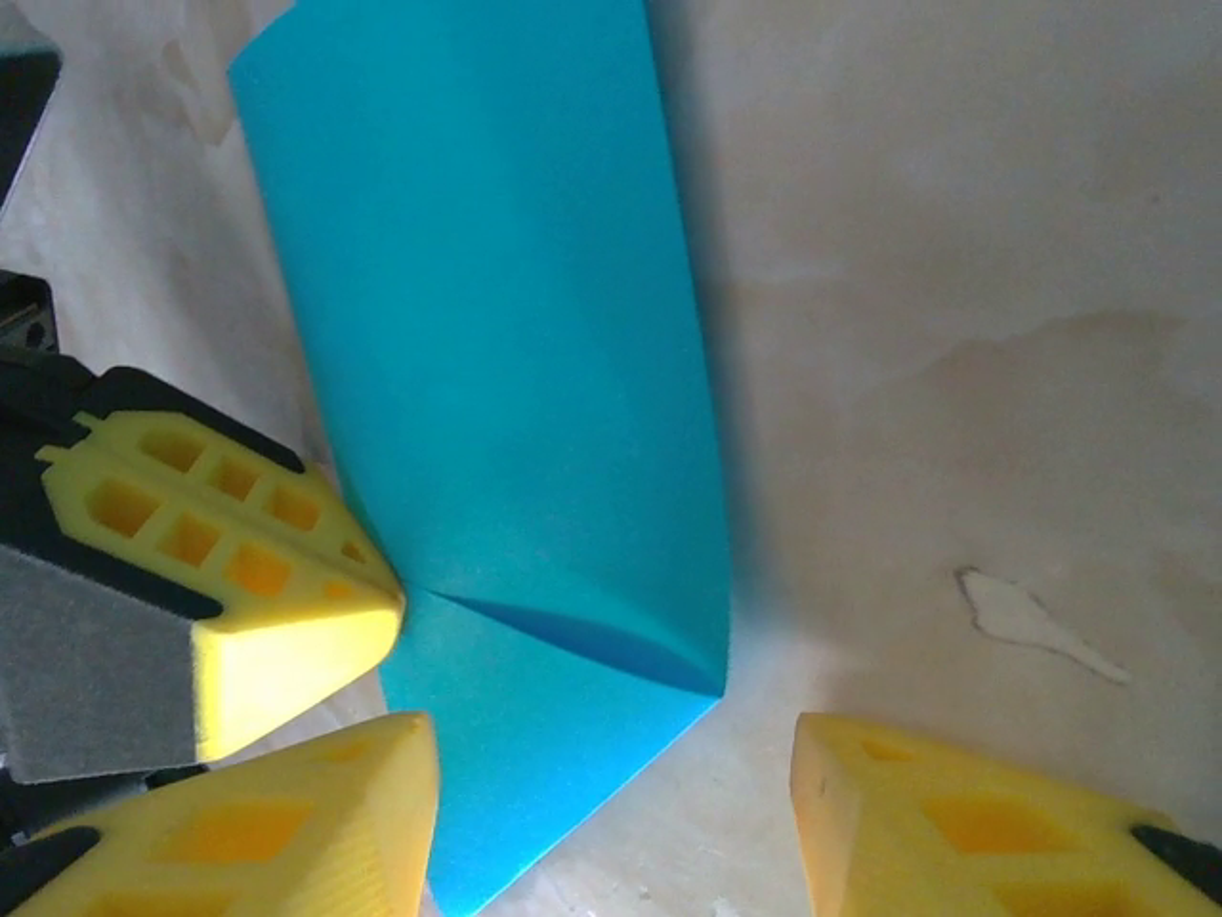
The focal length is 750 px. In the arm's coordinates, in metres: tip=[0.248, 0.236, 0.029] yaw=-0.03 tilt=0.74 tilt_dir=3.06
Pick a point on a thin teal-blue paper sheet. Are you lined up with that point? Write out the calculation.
Thin teal-blue paper sheet: pixel (461, 157)
Going straight down, the gripper lands at: (697, 683)
Offset right in the picture: about -0.041 m
Offset up in the picture: about 0.068 m
Picture right, in the arm's axes = (cos(yaw), sin(yaw)) = (cos(-0.03), sin(-0.03)) = (1.000, -0.030)
Picture up, in the arm's axes = (-sin(yaw), cos(yaw)) = (0.030, 1.000)
Move = offset right * picture right + offset up * picture up = -0.041 * (1.000, -0.030) + 0.068 * (0.030, 1.000) = (-0.039, 0.069) m
New position = tip + move = (0.248, 0.236) + (-0.039, 0.069) = (0.209, 0.305) m
Distance to move = sqrt((-0.039)^2 + 0.069^2) = 0.079 m
Lined up (within 0.02 m)? 0.079 >= 0.02, so no
